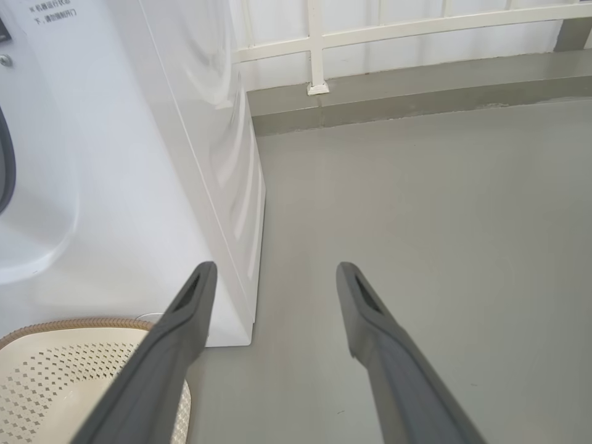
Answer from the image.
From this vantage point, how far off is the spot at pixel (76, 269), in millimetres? 330 millimetres from the camera.
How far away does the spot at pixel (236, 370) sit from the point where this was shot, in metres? About 0.465 metres.
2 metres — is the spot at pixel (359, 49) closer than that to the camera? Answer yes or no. Yes
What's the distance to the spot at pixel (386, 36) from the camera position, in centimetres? Looks like 106.7 centimetres.
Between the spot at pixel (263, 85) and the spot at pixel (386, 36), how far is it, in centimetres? I get 46.4 centimetres.
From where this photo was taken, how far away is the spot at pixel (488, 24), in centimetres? Estimated at 103.8 centimetres.
